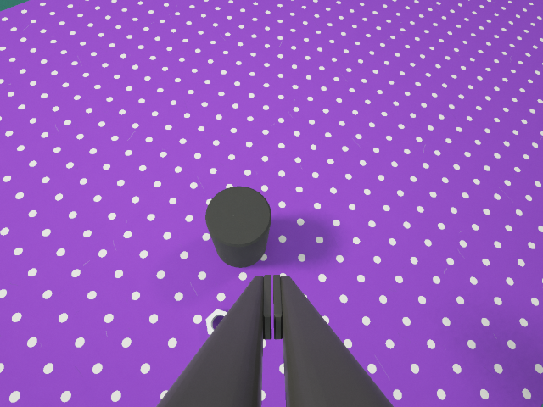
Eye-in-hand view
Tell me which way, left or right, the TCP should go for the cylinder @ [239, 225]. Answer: Left.
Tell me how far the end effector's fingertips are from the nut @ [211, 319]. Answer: 158 mm.
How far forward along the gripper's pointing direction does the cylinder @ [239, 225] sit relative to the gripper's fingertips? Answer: 107 mm.
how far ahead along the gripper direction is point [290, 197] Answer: 198 mm.
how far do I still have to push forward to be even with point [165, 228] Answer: 167 mm.
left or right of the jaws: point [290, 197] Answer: Right.
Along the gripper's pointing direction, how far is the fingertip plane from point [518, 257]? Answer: 167 mm.
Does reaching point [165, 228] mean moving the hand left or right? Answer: Left.
